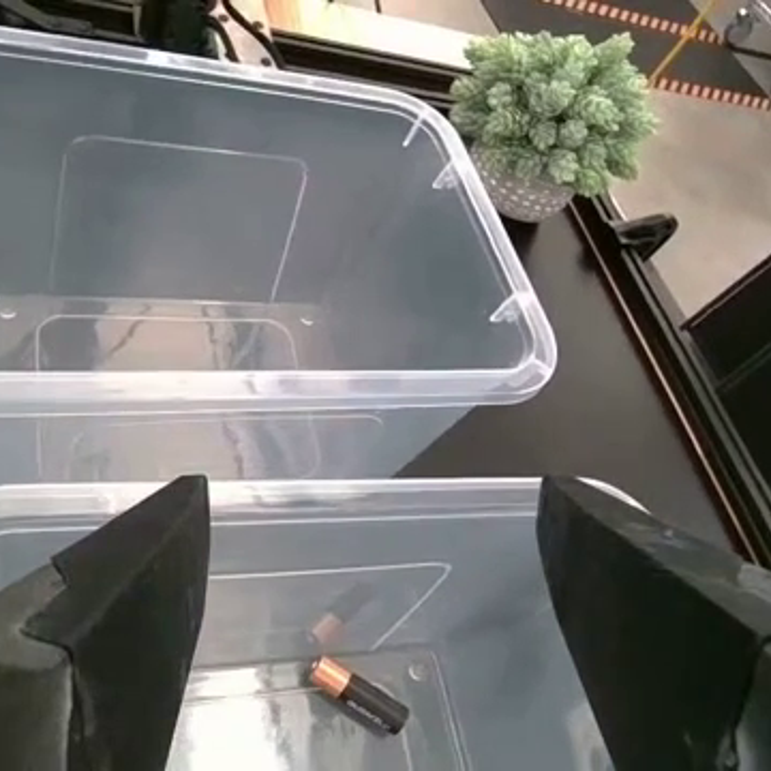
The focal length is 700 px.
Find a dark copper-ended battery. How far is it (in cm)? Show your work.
Location: (365, 699)
Opposite edges: (313, 664), (404, 725)
Size in the image = √((404 - 313)² + (725 - 664)²) = 110 px
True size ≈ 5.0 cm
Distance from the camera = focal length · true size / size in the image = 700 · 5.0 / 110 = 31.8 cm
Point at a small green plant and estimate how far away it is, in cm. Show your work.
Location: (555, 116)
Opposite edges: (452, 110), (651, 115)
Size in the image = √((651 - 452)² + (115 - 110)²) = 199 px
True size ≈ 14.5 cm
Distance from the camera = focal length · true size / size in the image = 700 · 14.5 / 199 = 51.0 cm
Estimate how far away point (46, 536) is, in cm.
19.2
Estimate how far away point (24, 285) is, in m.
0.385
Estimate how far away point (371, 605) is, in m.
0.283
